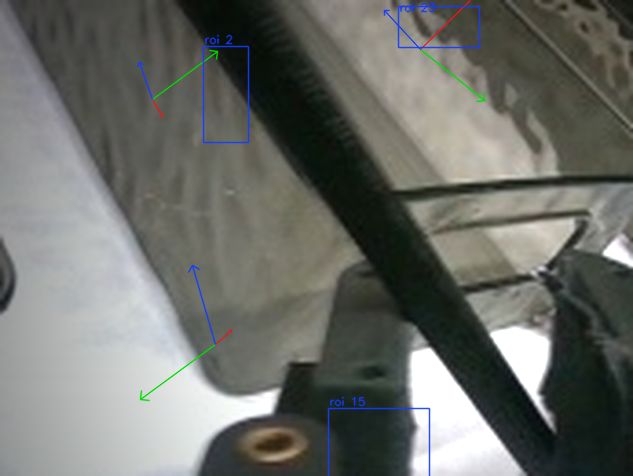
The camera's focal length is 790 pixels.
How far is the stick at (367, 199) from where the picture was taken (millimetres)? Around 80 millimetres.
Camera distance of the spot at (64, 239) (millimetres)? Around 241 millimetres.
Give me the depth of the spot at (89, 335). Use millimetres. Around 219 millimetres.
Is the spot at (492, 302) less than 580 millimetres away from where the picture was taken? Yes.
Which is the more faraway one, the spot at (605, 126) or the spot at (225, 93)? The spot at (605, 126).
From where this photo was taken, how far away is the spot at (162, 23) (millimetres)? Around 218 millimetres.
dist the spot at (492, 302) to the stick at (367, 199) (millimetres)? Around 191 millimetres.
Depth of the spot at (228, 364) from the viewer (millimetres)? Around 216 millimetres.
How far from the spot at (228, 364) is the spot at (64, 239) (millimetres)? Around 65 millimetres.
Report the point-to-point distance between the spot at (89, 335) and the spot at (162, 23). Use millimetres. Around 85 millimetres.
